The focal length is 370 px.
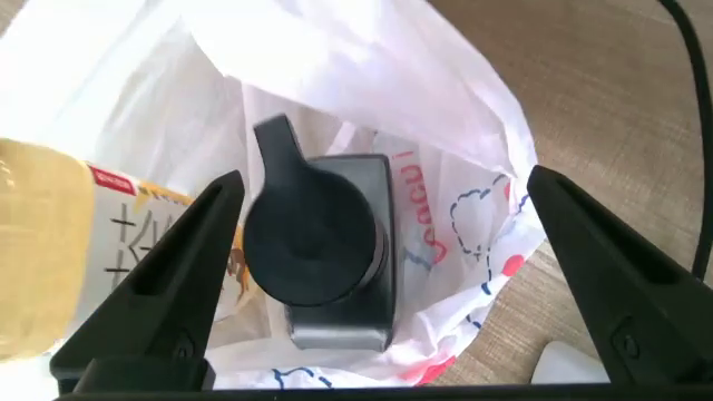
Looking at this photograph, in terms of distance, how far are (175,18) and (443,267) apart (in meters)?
0.19

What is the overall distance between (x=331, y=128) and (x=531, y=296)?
149 mm

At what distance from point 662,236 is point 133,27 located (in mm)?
299

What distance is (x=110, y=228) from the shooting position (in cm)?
11.1

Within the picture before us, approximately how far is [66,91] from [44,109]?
14 millimetres

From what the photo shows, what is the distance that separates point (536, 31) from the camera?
0.790 ft

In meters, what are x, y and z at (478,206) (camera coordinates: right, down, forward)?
(0.056, 0.004, 0.168)

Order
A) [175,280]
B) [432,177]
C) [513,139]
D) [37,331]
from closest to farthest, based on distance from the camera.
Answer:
[175,280]
[37,331]
[513,139]
[432,177]

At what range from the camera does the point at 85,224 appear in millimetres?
104

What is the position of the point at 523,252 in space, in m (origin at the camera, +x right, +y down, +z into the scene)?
(0.067, 0.022, 0.148)

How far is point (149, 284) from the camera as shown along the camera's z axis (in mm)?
78

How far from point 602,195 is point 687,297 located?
0.522 ft

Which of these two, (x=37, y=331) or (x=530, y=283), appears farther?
(x=530, y=283)

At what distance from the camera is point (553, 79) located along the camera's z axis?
9.06 inches

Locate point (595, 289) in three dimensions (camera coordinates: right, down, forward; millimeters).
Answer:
(57, 22, 87)

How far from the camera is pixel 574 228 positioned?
9.5cm

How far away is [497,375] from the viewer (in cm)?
19.3

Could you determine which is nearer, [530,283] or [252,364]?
[252,364]

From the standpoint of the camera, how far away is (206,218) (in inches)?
3.73

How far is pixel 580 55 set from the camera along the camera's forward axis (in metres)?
0.23

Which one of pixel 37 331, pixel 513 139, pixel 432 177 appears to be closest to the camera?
pixel 37 331

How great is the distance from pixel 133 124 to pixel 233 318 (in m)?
0.12
